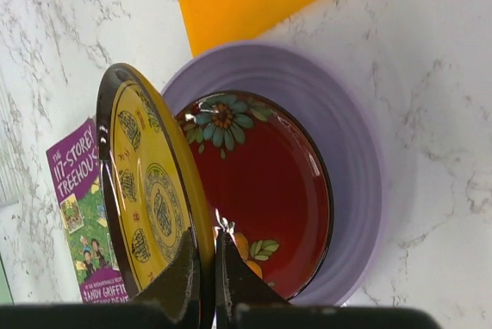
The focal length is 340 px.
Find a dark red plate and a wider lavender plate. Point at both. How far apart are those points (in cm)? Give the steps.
Dark red plate: pixel (263, 172), depth ~ 23.2 cm
Wider lavender plate: pixel (272, 71), depth ~ 22.1 cm
Difference in the image plane ~ 6.6 cm
Depth difference = 23.2 - 22.1 = 1.1 cm
Distance = sqrt(difference in the image plane**2 + depth difference**2) = sqrt(6.6**2 + 1.1**2) = 6.7 cm
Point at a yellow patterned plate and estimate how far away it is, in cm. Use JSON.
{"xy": [153, 195], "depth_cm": 19.4}
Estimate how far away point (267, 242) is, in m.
0.240
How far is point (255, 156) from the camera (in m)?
0.234
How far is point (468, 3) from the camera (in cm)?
16.7
